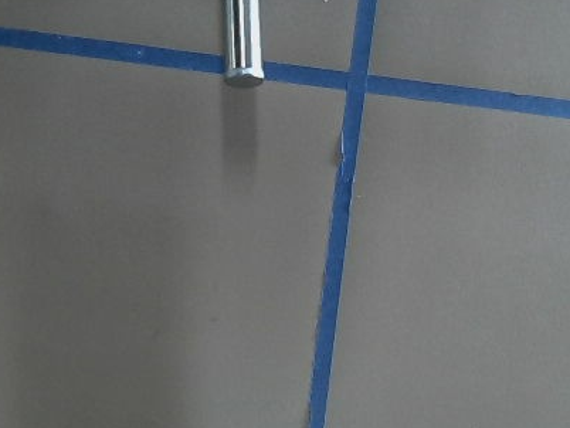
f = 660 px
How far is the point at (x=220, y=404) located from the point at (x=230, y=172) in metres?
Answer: 0.128 m
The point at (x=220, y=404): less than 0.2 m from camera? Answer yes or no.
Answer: no
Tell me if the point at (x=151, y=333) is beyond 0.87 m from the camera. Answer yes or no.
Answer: no
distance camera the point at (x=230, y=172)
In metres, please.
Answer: 0.359 m
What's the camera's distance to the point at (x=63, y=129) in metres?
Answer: 0.356 m
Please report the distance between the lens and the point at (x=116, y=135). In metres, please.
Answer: 0.357 m
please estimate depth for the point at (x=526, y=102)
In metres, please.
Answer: 0.364 m
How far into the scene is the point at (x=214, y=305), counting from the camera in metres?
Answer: 0.358 m
